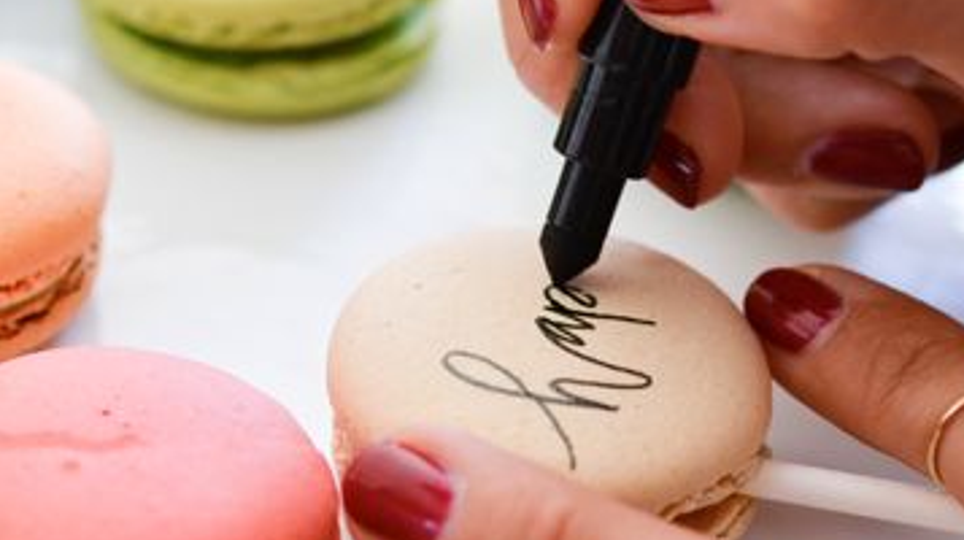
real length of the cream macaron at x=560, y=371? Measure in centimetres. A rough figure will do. Around 4 cm long.
